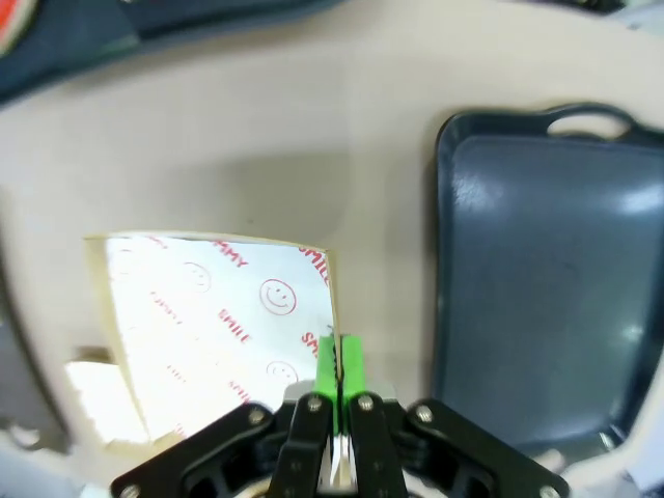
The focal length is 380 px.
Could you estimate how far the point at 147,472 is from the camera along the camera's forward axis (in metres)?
0.070

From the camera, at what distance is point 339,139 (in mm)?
272

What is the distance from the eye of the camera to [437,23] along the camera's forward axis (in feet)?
0.770

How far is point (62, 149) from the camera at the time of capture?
0.286 metres

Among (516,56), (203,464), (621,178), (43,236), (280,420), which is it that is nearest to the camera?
(203,464)

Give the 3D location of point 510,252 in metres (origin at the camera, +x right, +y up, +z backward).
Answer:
(0.147, 0.004, -0.296)

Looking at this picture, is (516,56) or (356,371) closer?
(356,371)

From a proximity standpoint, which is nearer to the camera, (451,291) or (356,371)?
(356,371)

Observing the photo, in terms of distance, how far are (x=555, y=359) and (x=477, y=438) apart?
1.016 feet

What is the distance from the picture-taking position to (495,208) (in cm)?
28.6

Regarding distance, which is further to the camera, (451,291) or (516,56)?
(451,291)

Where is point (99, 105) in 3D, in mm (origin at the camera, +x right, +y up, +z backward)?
(-214, 137, -272)

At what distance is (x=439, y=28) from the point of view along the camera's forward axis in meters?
0.236

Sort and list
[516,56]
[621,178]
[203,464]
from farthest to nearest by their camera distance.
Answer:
[621,178]
[516,56]
[203,464]

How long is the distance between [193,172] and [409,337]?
0.751 ft

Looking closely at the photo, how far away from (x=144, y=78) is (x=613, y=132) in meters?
0.409

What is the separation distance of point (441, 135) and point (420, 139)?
0.021 meters

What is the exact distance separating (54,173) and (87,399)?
0.262 m

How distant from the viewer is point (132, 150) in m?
0.285

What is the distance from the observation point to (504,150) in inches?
10.71

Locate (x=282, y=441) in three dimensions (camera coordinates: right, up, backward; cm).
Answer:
(-1.5, -5.1, -9.5)

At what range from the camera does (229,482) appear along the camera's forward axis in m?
0.087

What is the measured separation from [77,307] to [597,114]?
52.5 centimetres
